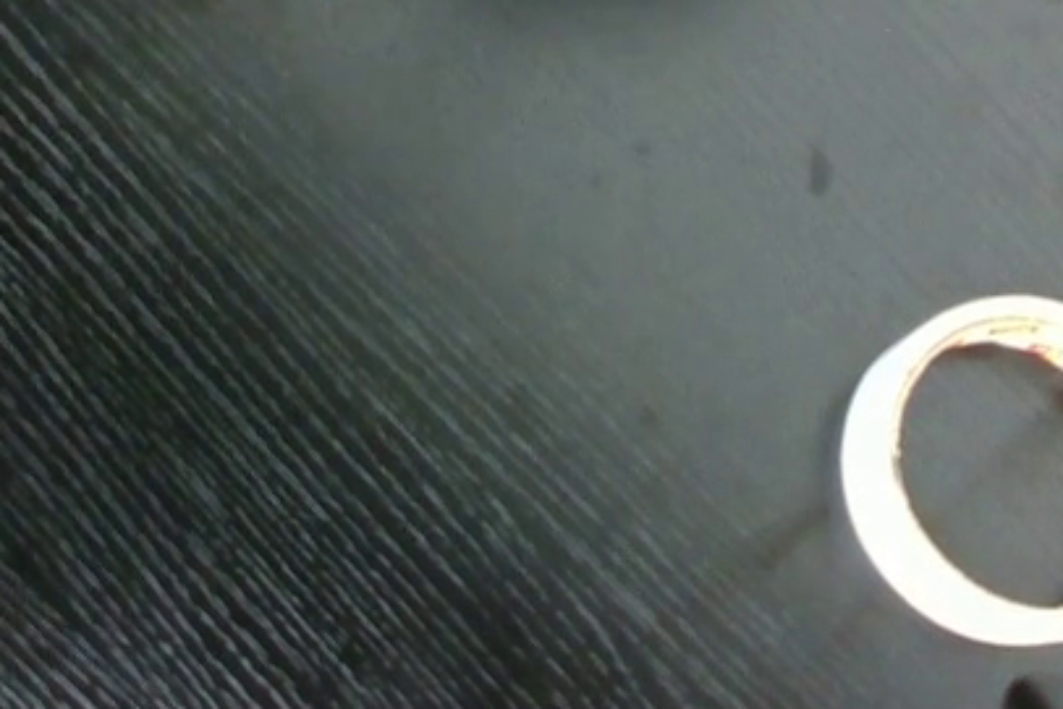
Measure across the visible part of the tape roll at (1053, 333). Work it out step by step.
Real size ≈ 9.2 cm
Edges: (1021, 296), (1021, 644)
Size in the image = 644 - 296 = 348 px
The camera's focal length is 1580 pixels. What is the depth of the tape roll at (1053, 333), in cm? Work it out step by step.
Depth = focal length × real size / size in the image = 1580 × 9.2 / 348 = 41.8 cm
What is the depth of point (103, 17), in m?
0.408
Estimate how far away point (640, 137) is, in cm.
42.9
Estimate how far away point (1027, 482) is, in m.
0.431
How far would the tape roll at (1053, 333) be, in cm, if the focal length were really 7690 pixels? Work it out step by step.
Depth = focal length × real size / size in the image = 7690 × 9.2 / 348 = 203.3 cm
